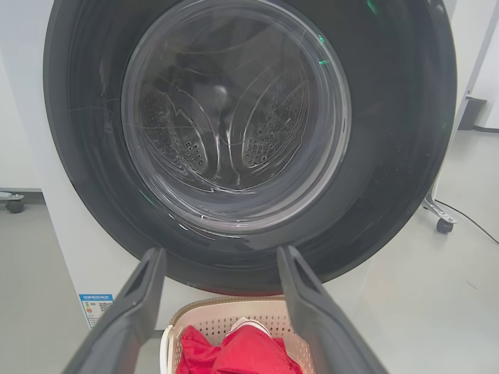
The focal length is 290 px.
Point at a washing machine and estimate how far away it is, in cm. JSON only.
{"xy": [236, 120], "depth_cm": 43.6}
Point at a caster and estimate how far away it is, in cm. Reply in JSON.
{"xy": [444, 227], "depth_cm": 103.7}
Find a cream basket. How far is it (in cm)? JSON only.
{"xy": [210, 314], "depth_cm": 53.2}
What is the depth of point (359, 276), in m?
0.550
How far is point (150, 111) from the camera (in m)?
0.412
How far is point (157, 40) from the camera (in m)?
0.348
